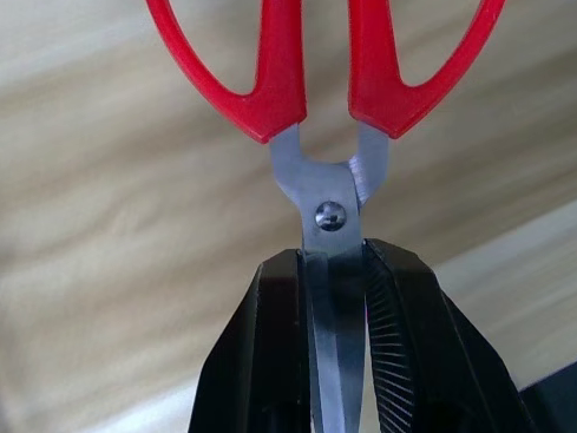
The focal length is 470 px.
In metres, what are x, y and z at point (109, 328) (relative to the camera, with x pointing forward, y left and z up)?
(0.175, 0.068, -0.042)

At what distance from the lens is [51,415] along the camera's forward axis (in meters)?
0.170

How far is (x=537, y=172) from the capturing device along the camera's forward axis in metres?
0.190

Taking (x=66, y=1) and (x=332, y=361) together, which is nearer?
(x=332, y=361)

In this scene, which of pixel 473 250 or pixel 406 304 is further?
pixel 473 250

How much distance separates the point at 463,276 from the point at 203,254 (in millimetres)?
102

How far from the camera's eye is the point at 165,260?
0.180 metres

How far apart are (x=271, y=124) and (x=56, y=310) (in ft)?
0.418

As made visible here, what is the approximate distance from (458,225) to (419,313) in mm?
124

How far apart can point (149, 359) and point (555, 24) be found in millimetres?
218

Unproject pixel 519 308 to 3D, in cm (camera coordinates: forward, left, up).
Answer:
(18.2, -9.1, -3.6)

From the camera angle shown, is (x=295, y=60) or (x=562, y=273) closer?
(x=295, y=60)

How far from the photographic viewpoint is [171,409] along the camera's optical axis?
0.564 feet

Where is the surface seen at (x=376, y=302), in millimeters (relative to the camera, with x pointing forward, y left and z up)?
(87, -17, -16)

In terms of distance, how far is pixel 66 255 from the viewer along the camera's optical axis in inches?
7.04

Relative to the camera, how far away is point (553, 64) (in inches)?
7.73

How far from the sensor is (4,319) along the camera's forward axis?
0.175 m

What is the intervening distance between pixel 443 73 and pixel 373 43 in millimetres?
17

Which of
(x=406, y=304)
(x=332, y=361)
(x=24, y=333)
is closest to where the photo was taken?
(x=406, y=304)

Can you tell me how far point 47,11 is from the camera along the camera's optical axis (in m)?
0.195

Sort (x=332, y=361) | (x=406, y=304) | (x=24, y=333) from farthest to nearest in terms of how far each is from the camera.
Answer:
1. (x=24, y=333)
2. (x=332, y=361)
3. (x=406, y=304)

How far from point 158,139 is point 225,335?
0.430 feet

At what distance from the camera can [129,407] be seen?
0.172 m
